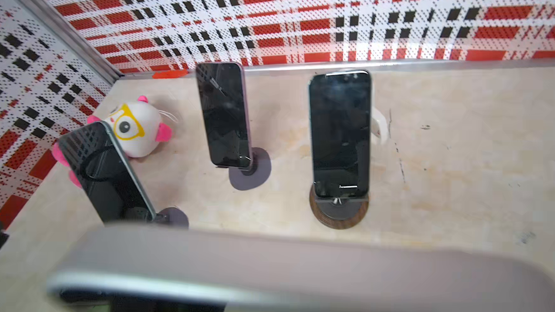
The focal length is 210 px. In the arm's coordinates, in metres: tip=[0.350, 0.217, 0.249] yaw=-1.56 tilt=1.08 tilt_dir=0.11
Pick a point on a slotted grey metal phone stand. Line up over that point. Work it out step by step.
Slotted grey metal phone stand: at (246, 180)
Going straight down, the gripper lands at: (291, 275)
Error right in the image ≈ -0.126 m
Error up in the image ≈ 0.172 m
Image right, in the arm's axes = (cos(yaw), sin(yaw)) = (cos(-1.56), sin(-1.56)) = (0.011, -1.000)
Image up, in the arm's axes = (-sin(yaw), cos(yaw)) = (1.000, 0.011)
Move = error right × image right + error up × image up = -0.126 × (0.011, -1.000) + 0.172 × (1.000, 0.011) = (0.171, 0.128) m
New position = tip + move = (0.350, 0.217) + (0.171, 0.128) = (0.521, 0.345) m
Length of the move = √(0.171² + 0.128²) = 0.214 m
Already lined up (within 0.02 m)? 0.214 ≥ 0.02, so no
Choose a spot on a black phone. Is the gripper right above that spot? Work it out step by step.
Black phone: at (221, 80)
Going straight down, the gripper lands at: (291, 275)
Error right in the image ≈ -0.109 m
Error up in the image ≈ 0.232 m
Image right, in the arm's axes = (cos(yaw), sin(yaw)) = (cos(-1.56), sin(-1.56)) = (0.011, -1.000)
Image up, in the arm's axes = (-sin(yaw), cos(yaw)) = (1.000, 0.011)
Move = error right × image right + error up × image up = -0.109 × (0.011, -1.000) + 0.232 × (1.000, 0.011) = (0.231, 0.112) m
New position = tip + move = (0.350, 0.217) + (0.231, 0.112) = (0.581, 0.329) m
Length of the move = √(0.231² + 0.112²) = 0.257 m
Lined up (within 0.02 m)? 0.257 ≥ 0.02, so no
